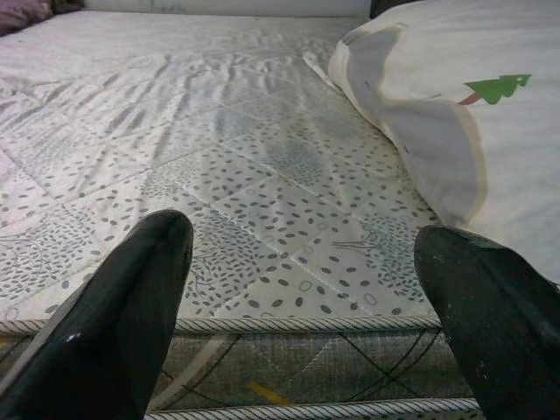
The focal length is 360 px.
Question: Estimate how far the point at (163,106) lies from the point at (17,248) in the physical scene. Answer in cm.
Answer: Approximately 33.7 centimeters.

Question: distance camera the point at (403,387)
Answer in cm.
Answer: Approximately 26.4 centimeters.

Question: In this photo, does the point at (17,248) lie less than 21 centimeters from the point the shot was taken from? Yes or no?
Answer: No.

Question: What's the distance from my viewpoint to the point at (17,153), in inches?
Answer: Approximately 16.8 inches.

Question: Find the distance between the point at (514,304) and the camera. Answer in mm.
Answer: Approximately 65 millimeters.

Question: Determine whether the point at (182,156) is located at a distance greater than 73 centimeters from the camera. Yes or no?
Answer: No.

